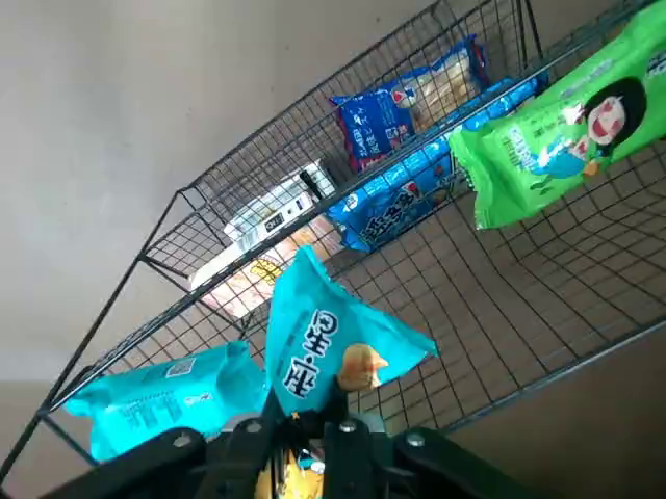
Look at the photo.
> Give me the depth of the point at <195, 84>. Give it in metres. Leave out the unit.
0.540
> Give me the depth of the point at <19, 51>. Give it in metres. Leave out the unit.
0.537
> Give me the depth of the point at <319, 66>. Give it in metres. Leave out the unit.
0.525
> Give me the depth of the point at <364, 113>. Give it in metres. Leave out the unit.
0.488
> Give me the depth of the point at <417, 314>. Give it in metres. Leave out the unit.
0.618
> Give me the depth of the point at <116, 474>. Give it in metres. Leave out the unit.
0.089
